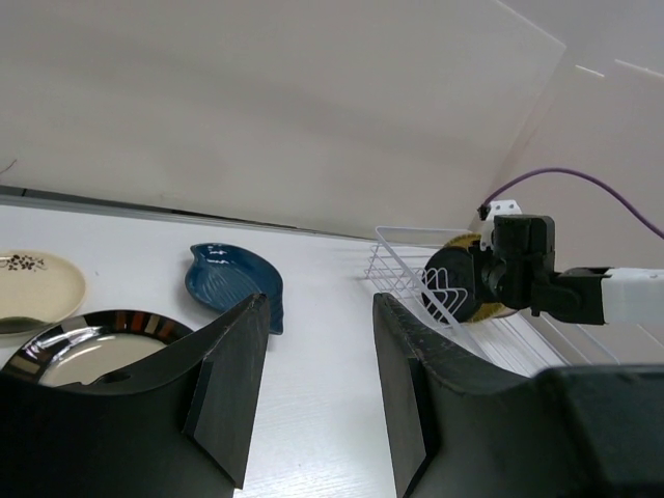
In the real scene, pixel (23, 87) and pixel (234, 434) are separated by 703 mm, point to point.
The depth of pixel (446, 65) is 820 mm.
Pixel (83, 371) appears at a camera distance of 448 mm.
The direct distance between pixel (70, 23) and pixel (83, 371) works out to 472 mm.
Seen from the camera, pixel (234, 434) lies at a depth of 101 mm.
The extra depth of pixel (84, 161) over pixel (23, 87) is 91 mm.
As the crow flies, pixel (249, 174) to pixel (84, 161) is 282 mm.
